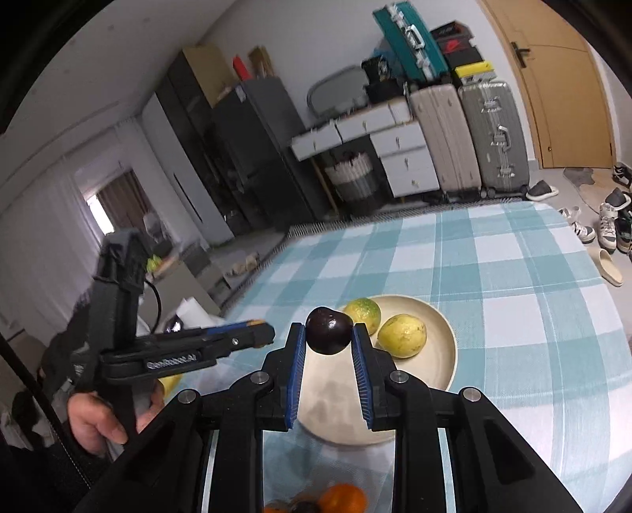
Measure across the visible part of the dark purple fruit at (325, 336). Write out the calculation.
Real size ≈ 2.4 cm
Endpoints: (320, 353), (334, 310)
Size in the image = √((334 - 320)² + (353 - 310)²) = 45 px
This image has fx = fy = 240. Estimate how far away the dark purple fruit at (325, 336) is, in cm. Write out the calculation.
Distance = focal length · real size / size in the image = 240 · 2.4 / 45 = 12.8 cm
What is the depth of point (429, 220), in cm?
47.5
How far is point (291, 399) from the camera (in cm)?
7.1
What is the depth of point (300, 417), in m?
0.22
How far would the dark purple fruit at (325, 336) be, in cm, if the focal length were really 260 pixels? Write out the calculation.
Distance = focal length · real size / size in the image = 260 · 2.4 / 45 = 13.9 cm
